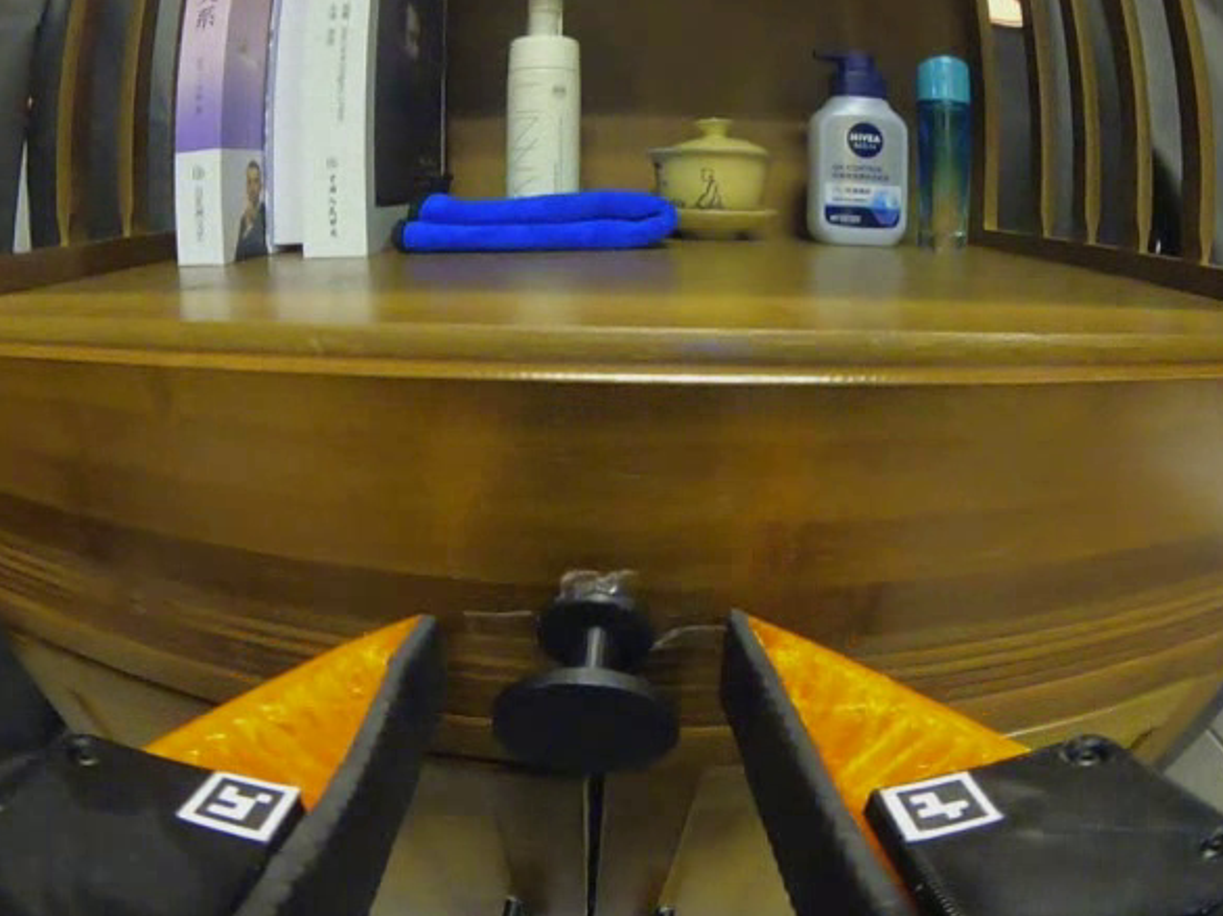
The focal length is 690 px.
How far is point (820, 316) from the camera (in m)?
0.166
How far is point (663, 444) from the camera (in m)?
0.147
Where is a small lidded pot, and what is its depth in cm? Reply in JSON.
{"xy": [713, 176], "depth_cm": 38.3}
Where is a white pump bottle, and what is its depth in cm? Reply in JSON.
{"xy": [542, 90], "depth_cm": 35.9}
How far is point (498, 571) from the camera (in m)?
0.157
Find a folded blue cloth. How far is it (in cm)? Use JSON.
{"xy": [536, 220], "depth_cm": 32.6}
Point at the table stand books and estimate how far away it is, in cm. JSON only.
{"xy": [310, 70], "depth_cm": 28.3}
